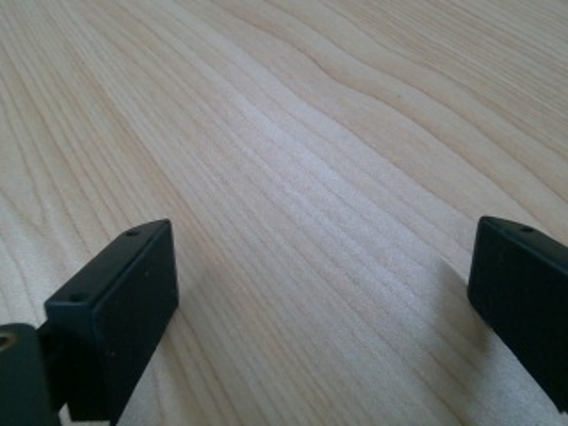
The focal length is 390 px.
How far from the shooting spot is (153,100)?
0.450ft

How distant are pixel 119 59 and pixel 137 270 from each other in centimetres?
11.1

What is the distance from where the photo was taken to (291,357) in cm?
9.4

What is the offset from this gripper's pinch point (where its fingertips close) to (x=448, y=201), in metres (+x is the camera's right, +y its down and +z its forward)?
(0.039, -0.010, 0.004)

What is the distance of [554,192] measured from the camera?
0.117 meters

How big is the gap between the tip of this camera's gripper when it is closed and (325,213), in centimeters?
0.7

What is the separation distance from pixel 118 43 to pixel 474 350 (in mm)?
163

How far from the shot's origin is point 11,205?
116 mm

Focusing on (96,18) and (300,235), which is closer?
(300,235)

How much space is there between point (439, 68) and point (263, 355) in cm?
12.1

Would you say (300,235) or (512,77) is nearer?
(300,235)

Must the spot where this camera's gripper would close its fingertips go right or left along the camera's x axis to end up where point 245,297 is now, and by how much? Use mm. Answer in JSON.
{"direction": "left", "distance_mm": 21}

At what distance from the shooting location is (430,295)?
0.333ft

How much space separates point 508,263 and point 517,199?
0.049 meters

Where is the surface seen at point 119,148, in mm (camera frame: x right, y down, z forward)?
(-54, -21, 127)

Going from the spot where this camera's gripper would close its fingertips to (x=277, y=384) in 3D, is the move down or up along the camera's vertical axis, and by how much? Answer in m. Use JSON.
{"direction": "down", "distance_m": 0.034}

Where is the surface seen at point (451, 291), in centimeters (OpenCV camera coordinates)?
(4.5, 2.1, 10.2)

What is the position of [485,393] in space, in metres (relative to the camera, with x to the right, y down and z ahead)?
(0.048, 0.043, 0.090)

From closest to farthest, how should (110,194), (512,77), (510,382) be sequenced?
1. (510,382)
2. (110,194)
3. (512,77)

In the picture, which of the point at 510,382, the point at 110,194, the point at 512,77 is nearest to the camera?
the point at 510,382

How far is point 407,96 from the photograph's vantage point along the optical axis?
0.137m

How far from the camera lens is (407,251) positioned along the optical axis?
4.25 inches

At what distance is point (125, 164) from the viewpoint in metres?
0.123

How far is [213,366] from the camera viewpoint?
0.307ft

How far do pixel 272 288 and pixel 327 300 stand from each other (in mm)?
15

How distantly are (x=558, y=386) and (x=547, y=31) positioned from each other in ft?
0.493

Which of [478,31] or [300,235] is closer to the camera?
[300,235]
